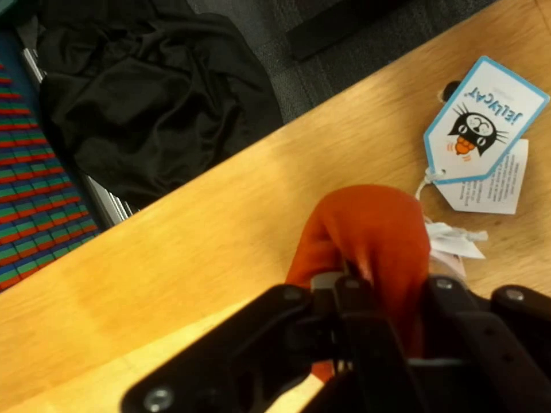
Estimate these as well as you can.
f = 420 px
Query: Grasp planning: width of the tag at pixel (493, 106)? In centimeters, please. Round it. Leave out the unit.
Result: 3
